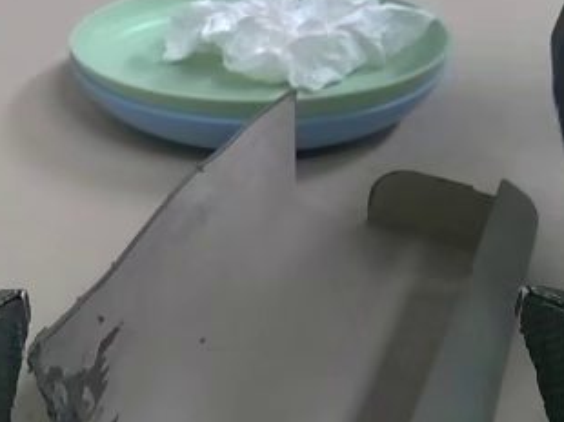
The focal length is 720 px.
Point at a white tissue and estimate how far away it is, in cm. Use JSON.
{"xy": [306, 40], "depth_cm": 29.8}
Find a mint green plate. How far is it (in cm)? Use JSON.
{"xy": [115, 44], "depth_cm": 34.9}
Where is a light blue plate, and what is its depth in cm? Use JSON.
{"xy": [193, 130], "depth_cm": 27.0}
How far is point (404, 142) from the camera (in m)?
0.289
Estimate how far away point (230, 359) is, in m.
0.188
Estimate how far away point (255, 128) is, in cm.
20.2
